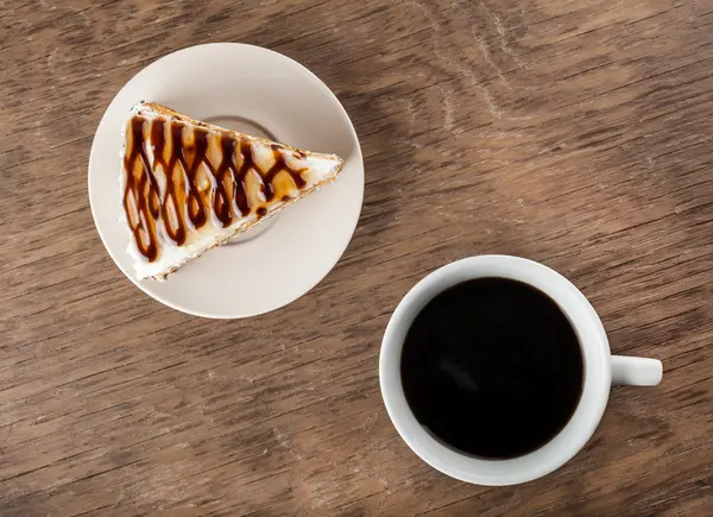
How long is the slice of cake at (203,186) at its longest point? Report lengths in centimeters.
10.9 cm.

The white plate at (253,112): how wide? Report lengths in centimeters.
13.7 cm.

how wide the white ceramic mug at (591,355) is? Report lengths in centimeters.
10.2 cm.

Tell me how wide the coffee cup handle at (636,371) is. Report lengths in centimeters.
1.2 cm.

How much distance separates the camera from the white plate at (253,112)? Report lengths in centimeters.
66.5 cm.

